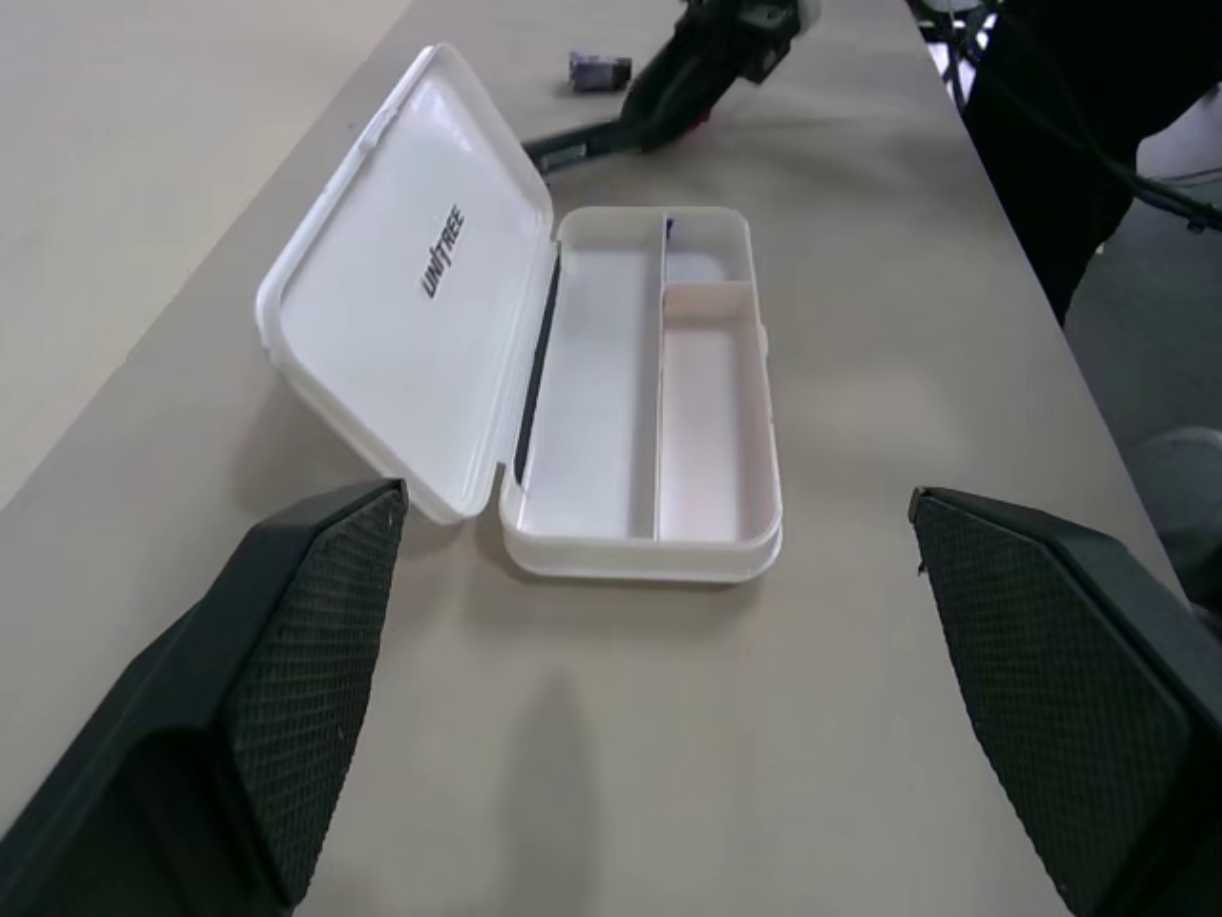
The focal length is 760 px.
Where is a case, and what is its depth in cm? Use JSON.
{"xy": [464, 342], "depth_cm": 25.4}
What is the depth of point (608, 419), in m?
0.273
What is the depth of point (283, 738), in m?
0.065
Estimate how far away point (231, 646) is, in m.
0.062
